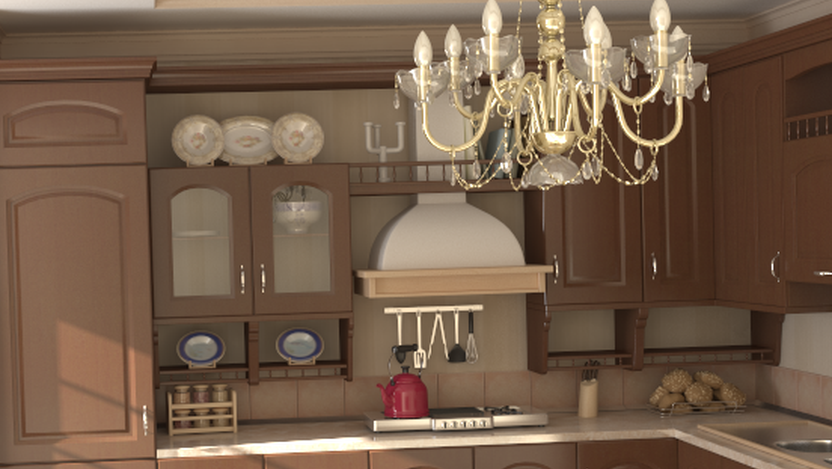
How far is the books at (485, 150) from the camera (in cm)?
559.7
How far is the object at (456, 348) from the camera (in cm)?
570.7
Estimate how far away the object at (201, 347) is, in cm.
552.4
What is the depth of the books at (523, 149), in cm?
559.8
